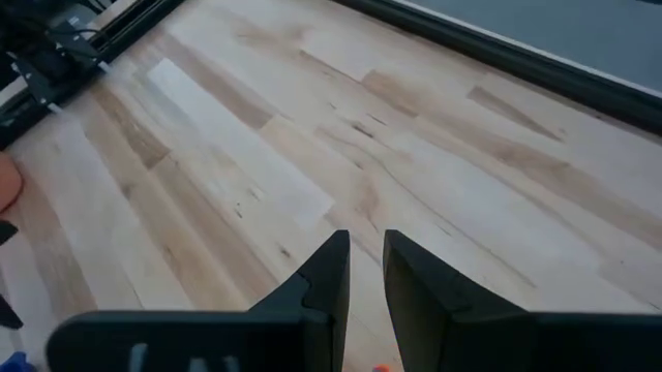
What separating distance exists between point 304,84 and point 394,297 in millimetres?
393

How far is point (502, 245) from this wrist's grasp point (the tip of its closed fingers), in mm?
223

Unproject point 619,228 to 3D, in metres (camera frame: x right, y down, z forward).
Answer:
(0.229, 0.032, 0.268)

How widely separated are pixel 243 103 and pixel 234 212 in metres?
0.163

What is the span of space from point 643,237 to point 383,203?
20.9 cm

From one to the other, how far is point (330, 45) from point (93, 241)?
398 mm

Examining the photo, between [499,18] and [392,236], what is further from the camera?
[499,18]

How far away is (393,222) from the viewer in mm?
322

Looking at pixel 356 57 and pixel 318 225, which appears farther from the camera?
pixel 356 57

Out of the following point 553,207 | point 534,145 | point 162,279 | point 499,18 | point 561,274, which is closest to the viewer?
point 561,274

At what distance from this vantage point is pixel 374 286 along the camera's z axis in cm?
29.9

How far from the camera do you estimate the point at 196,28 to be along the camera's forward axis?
579mm

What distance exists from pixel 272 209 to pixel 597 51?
0.374 m

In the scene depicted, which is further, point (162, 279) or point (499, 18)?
point (499, 18)

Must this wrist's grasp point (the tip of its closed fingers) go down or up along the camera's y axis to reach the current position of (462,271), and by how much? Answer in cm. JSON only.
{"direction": "down", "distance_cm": 5.1}

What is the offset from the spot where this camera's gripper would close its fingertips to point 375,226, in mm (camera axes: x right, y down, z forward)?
(29, 18, 215)

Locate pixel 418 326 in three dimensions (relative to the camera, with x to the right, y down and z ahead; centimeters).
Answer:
(1.8, 3.0, 7.3)

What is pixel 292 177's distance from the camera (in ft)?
1.243

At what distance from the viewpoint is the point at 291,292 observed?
0.215 feet

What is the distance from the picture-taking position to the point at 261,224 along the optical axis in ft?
1.184

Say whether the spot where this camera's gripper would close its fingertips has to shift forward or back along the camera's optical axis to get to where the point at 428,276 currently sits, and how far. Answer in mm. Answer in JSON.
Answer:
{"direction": "back", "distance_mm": 37}

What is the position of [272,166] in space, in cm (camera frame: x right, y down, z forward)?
(-7.3, -2.6, 39.2)

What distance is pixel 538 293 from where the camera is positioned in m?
0.262

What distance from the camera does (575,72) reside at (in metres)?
0.328

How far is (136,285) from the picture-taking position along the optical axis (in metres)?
0.368

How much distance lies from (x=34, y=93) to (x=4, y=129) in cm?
7.6

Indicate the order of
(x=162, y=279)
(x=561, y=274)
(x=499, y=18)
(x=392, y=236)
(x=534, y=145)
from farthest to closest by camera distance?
(x=499, y=18) → (x=162, y=279) → (x=534, y=145) → (x=561, y=274) → (x=392, y=236)
